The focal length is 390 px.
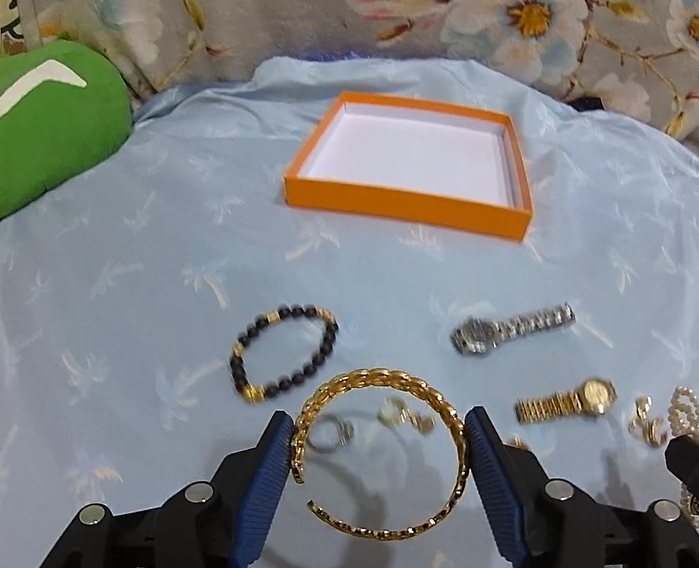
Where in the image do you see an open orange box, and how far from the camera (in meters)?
(408, 209), 0.302 meters

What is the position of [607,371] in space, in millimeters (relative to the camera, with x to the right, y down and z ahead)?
(166, 54, 204)

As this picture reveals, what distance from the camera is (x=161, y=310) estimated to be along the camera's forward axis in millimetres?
242

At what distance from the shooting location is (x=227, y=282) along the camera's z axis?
26.1cm

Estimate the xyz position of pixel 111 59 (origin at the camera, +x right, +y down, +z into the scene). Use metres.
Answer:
(-0.390, -0.371, 0.461)

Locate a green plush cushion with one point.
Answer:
(24, 134)

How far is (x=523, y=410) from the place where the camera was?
0.605ft

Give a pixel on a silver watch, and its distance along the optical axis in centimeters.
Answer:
(509, 328), 22.6 centimeters

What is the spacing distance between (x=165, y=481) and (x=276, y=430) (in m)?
0.108

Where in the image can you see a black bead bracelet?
(282,354)

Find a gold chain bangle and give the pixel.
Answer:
(369, 376)

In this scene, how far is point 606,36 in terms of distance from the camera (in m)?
0.399

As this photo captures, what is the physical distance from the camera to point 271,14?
44.2 cm

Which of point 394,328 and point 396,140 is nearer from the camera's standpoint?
point 394,328

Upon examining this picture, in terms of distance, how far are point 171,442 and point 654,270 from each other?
0.405 meters

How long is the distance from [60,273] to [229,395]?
0.713 feet

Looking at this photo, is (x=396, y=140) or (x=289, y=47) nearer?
(x=396, y=140)

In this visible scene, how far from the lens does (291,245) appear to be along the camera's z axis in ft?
0.949

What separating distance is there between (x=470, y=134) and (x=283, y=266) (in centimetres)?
30.3

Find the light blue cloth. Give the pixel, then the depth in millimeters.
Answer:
[61, 410], 182 millimeters

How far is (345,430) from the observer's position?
18.4 cm

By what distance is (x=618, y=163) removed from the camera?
1.329 feet

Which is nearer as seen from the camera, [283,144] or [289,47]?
[283,144]
